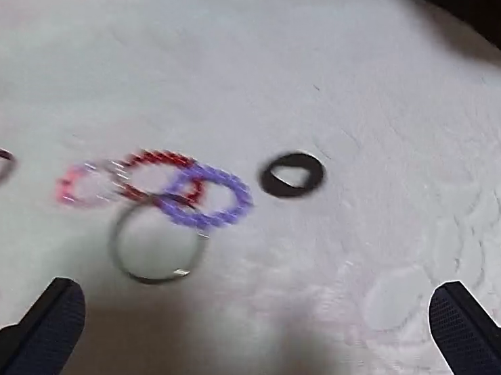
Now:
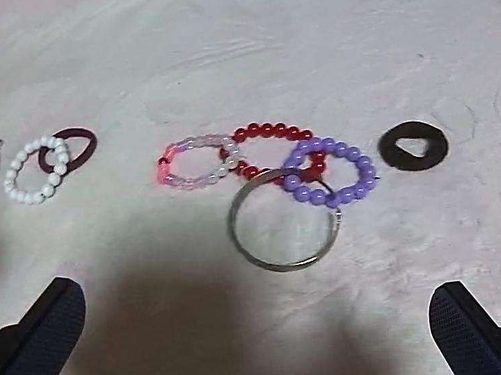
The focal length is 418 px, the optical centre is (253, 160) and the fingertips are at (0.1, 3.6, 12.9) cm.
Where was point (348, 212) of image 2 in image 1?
[218, 235]
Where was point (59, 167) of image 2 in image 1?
out of view
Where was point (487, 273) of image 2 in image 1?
[347, 296]
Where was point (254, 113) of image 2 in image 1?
[150, 141]
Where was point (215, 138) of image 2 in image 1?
[111, 163]
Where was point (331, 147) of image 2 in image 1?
[212, 175]
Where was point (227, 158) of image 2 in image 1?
[119, 182]
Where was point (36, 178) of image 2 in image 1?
out of view
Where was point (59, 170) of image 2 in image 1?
out of view
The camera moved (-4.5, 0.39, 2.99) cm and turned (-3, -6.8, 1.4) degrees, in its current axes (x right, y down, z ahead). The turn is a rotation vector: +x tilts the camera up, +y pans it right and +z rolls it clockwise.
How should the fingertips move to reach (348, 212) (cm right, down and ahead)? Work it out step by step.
In image 1: (218, 235)
Lens distortion: small
Corrected for the turn = (218, 235) rotated by (3, 6.8, -1.4) degrees = (269, 213)
Shift in x = 269 − 348 = -79 px
Pixels from centre = 269 − 253 = 16 px
Depth = (focal length × move right − pixels from centre × move ahead) ÷ shift = (418 × (-4.5) − 16 × 2.99) ÷ (-79) = (-1881 − 47.84) ÷ (-79) = -1928.84 ÷ (-79) = 24.4 cm
Right of the camera ≈ 5.7 cm
Down from the camera ≈ 3.1 cm
Offset = (right, down, depth) − fingertips = (5.7, 3.1, 24.4) − (0.1, 3.6, 12.9) = (5.6, -0.5, 11.5) cm
Between the fingers? no
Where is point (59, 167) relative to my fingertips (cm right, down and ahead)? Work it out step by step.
In image 1: out of view, so can't triangulate
Depth by eye ≈ 28.6 cm
Right of the camera ≈ -14.4 cm
Down from the camera ≈ 0.5 cm
Offset = (right, down, depth) − fingertips = (-14.4, 0.5, 28.6) − (0.1, 3.6, 12.9) = (-14.5, -3.1, 15.7) cm
Between the fingers? no
